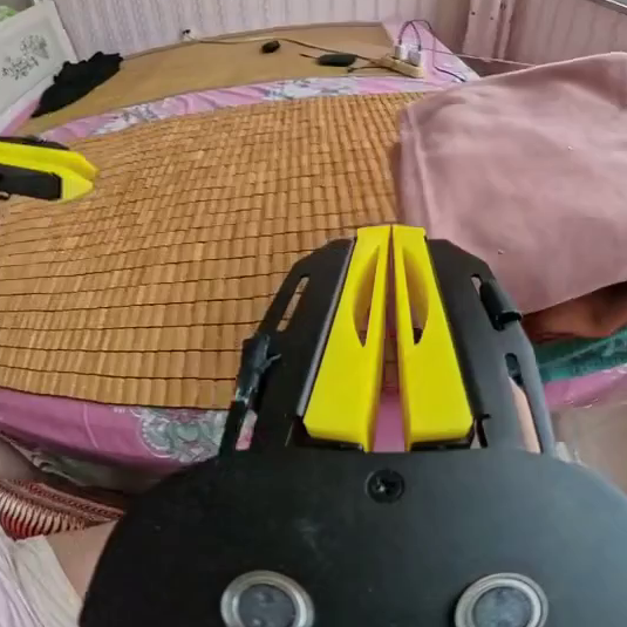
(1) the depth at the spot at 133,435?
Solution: approx. 13.9in
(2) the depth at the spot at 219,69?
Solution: approx. 33.3in
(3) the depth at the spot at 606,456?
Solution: approx. 21.6in
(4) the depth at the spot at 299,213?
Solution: approx. 18.1in
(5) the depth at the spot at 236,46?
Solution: approx. 38.7in
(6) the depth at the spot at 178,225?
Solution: approx. 19.1in
